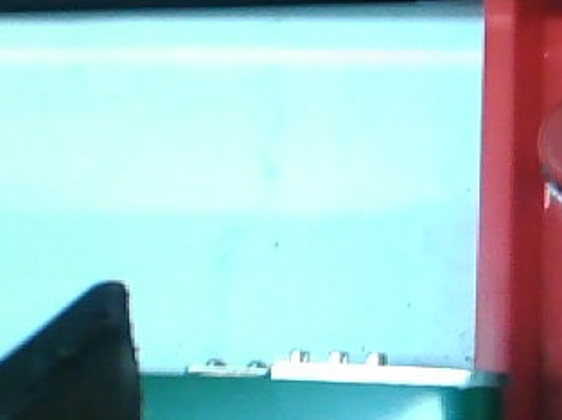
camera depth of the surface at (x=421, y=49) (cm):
40.4
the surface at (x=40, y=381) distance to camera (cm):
9.3
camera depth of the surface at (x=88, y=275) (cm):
42.8
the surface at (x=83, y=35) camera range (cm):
46.1
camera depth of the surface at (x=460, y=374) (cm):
29.7
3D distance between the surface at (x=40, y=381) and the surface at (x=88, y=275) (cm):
34.1
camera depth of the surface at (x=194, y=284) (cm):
41.1
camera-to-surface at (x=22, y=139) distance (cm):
45.7
